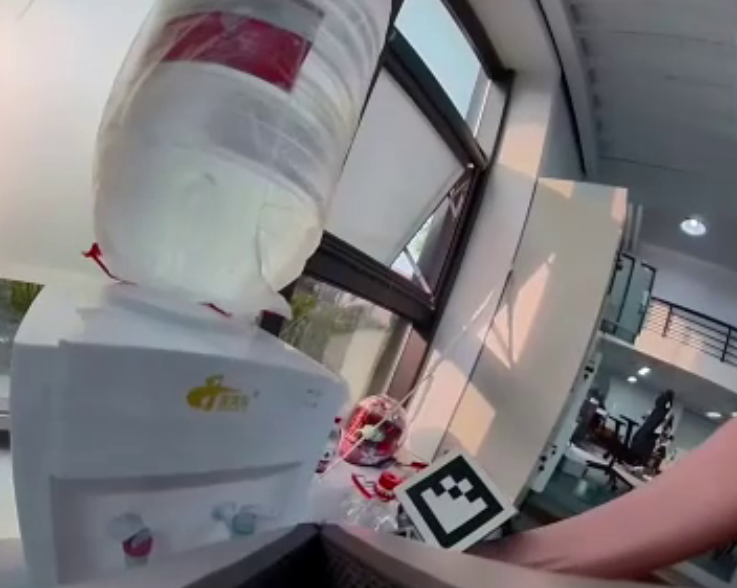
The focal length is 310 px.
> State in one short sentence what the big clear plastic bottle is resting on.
The bottle is on top of the white water dispenser.
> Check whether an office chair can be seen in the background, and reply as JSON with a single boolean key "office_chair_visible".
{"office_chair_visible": true}
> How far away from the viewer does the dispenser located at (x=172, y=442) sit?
I'd say 0.189m.
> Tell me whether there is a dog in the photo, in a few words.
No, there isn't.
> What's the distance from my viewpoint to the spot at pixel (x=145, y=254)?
I'd estimate 0.226m.
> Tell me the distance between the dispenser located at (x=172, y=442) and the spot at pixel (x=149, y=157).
It's about 0.224m.
